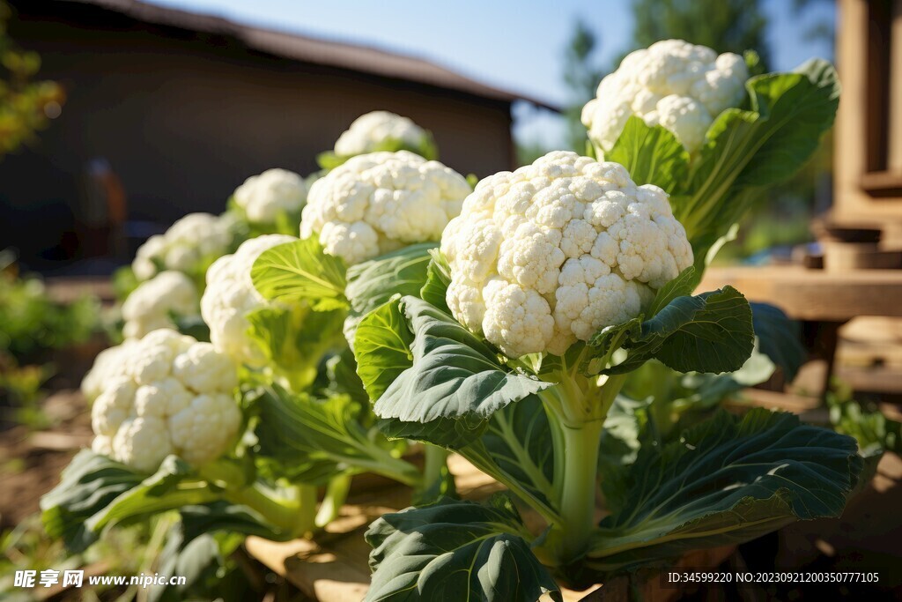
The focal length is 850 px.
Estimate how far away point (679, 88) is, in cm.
70.8
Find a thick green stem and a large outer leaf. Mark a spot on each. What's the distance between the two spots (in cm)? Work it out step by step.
Thick green stem: pixel (577, 455), depth ≈ 62.6 cm
Large outer leaf: pixel (725, 487), depth ≈ 60.0 cm
Gap across the image ≈ 10.2 cm
Depth gap = 62.6 - 60.0 = 2.6 cm
Distance = √(gap across the image² + depth gap²) = √(10.2² + 2.6²) = 10.5 cm
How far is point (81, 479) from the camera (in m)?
0.705
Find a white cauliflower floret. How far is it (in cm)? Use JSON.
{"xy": [558, 253], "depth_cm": 53.7}
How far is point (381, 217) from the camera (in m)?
0.680
